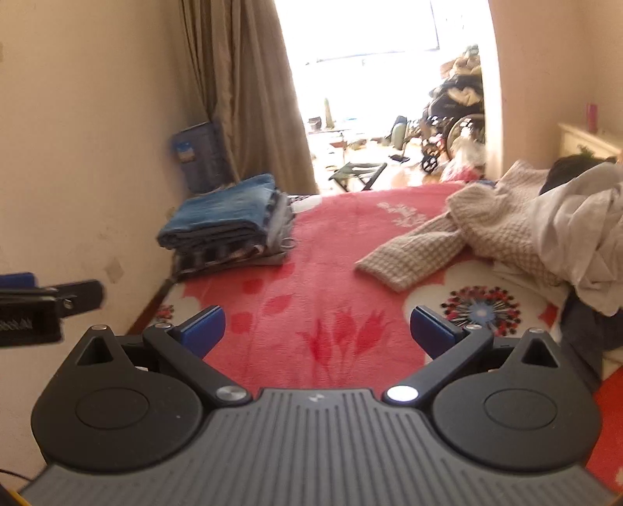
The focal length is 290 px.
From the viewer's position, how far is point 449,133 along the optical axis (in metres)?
1.680

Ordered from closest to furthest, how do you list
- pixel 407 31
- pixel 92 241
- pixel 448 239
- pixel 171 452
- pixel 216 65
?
pixel 171 452 → pixel 448 239 → pixel 92 241 → pixel 216 65 → pixel 407 31

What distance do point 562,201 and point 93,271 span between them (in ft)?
4.401

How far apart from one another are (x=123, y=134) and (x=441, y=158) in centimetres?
197.3

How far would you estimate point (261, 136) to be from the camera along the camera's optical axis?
1.445 m

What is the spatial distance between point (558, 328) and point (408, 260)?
25.8 centimetres

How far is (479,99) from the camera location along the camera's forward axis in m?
1.468

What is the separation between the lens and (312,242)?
0.585m

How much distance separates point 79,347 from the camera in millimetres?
66

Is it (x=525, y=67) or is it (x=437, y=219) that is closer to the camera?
(x=437, y=219)

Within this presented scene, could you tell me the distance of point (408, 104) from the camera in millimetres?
2430

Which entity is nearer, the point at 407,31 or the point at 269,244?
the point at 269,244

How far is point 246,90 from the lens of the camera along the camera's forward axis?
1.310 m

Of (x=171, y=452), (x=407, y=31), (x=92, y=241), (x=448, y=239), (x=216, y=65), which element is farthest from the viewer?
(x=407, y=31)

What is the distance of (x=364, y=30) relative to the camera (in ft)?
6.990

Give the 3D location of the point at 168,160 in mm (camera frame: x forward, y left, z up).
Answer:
(1301, 783, 482)

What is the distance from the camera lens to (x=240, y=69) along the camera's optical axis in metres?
1.251

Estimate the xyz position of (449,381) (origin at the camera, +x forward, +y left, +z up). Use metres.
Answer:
(0.065, -0.035, -0.034)

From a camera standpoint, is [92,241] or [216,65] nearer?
[92,241]

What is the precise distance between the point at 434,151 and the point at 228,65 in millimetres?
1471

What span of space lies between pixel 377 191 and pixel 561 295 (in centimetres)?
51.6

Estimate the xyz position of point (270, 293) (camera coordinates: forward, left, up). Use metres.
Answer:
(0.472, 0.080, -0.069)

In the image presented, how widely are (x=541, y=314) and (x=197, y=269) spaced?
0.603 meters
